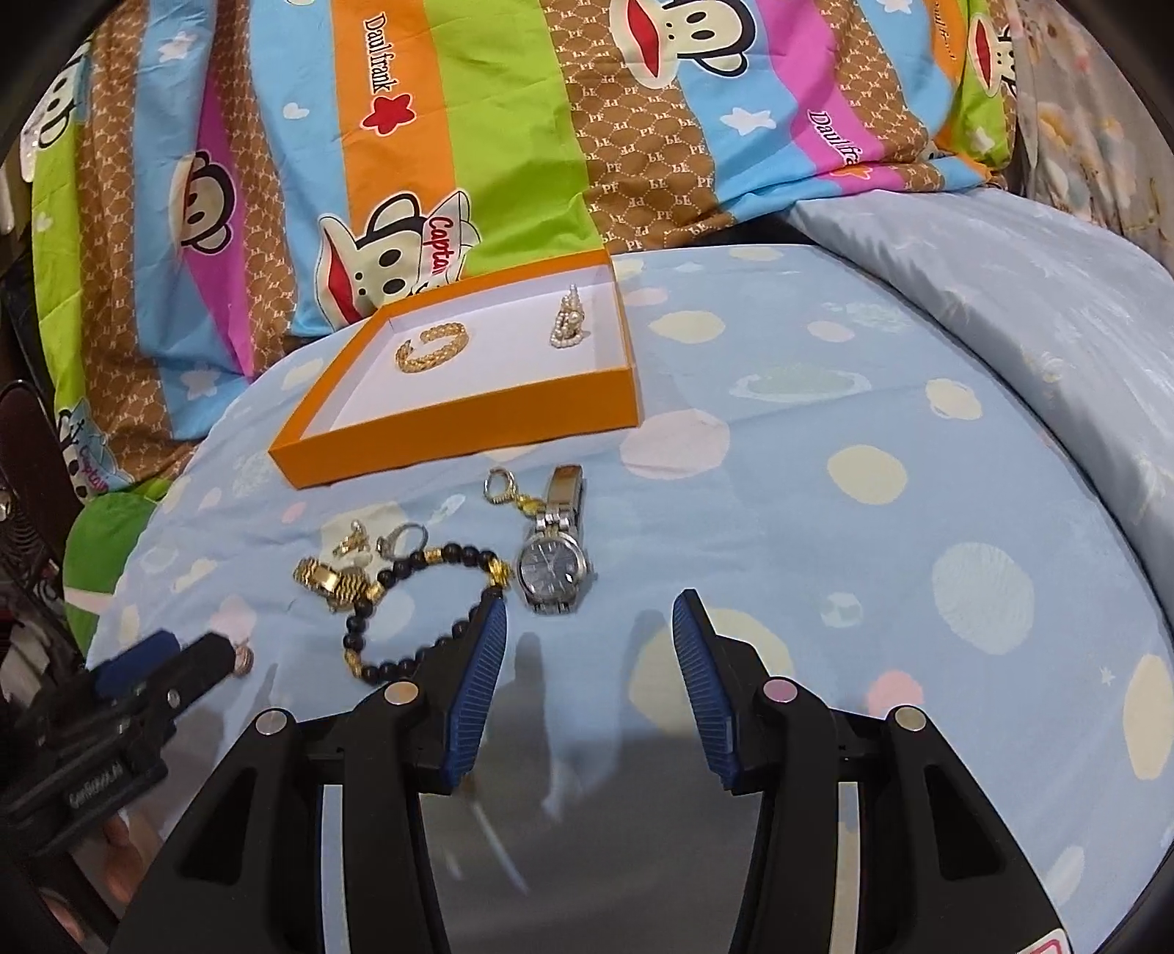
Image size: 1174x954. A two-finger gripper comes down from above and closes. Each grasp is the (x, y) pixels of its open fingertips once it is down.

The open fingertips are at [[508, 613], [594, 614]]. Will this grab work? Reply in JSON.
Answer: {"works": false, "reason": "slips"}

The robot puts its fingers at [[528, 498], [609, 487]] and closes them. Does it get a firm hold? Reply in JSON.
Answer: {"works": true}

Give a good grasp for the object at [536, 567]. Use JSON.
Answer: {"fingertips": [[512, 538], [610, 521]]}

